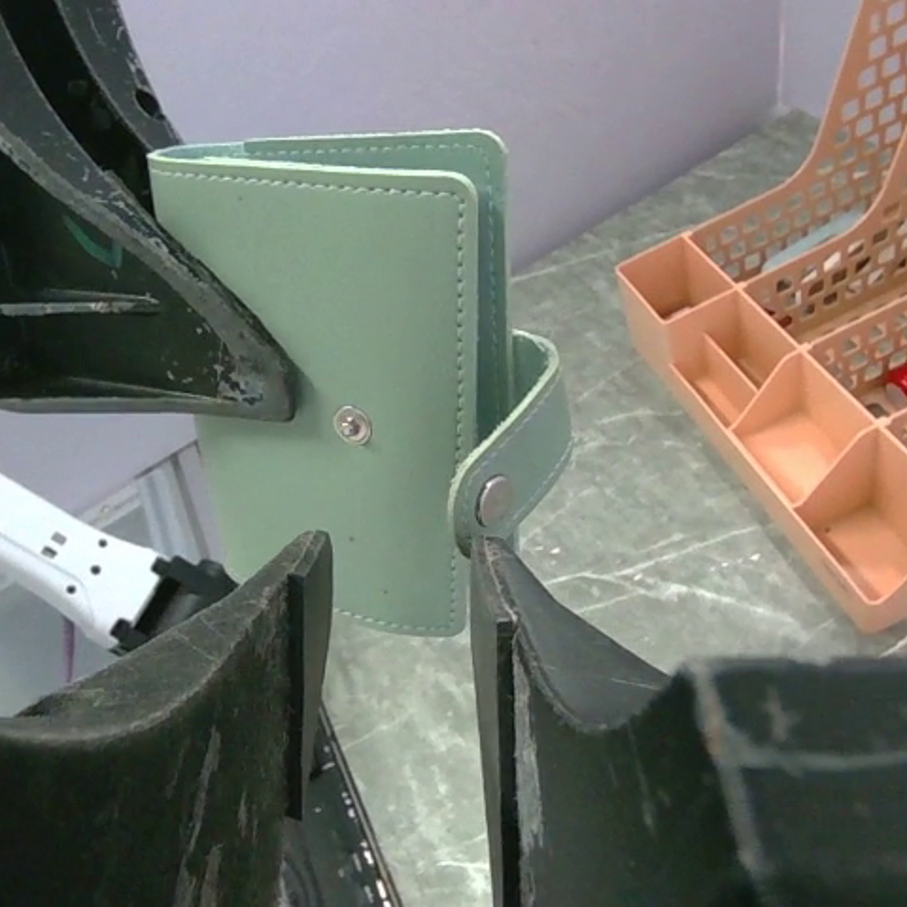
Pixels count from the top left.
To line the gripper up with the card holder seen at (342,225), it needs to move 1.2 centimetres to the left.
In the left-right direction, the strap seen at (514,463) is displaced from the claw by 2.2 centimetres to the right.
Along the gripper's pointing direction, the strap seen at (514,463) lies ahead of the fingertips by 2.0 centimetres.
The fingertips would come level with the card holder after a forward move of 5.4 centimetres.
